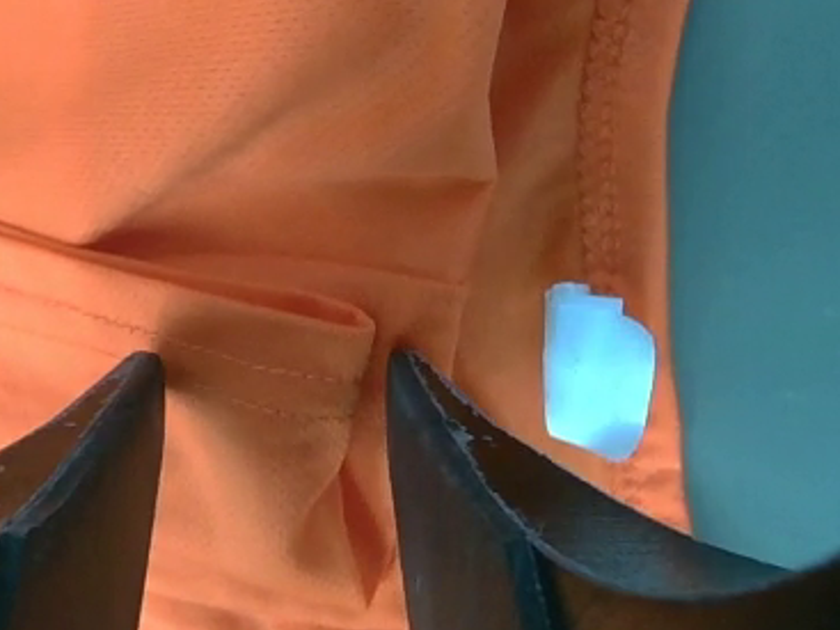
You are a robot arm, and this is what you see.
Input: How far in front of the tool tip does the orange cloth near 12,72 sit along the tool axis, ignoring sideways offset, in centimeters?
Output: 4.9 cm more.
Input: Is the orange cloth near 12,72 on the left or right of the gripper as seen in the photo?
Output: Left!
